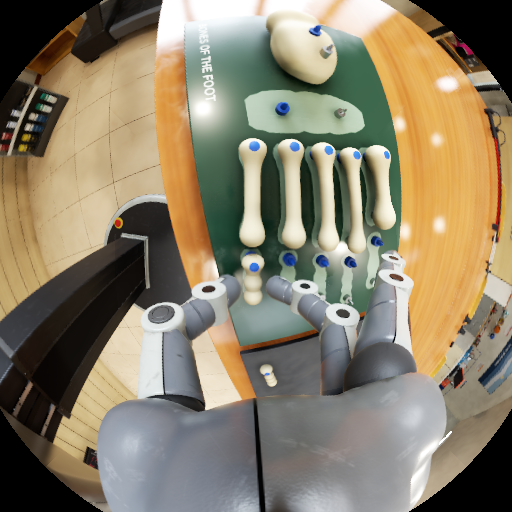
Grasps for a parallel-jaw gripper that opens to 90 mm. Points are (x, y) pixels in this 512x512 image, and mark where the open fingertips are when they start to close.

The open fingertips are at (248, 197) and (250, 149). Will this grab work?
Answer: No

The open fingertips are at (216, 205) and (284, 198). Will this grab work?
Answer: No

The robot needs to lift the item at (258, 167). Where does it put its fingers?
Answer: [[230, 193], [271, 193]]

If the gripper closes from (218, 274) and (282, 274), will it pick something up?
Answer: Yes

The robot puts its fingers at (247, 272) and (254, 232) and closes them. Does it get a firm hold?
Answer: No

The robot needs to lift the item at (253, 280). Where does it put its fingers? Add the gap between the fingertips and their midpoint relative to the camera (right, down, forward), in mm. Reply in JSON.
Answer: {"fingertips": [[231, 275], [270, 273]], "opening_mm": 37, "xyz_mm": [-5, 18, 170]}

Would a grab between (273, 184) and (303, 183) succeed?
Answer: Yes

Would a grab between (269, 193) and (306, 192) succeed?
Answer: Yes

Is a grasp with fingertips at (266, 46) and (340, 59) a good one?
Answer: Yes

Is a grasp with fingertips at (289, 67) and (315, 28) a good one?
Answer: No

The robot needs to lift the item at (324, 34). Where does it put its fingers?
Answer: [[260, 39], [338, 48]]

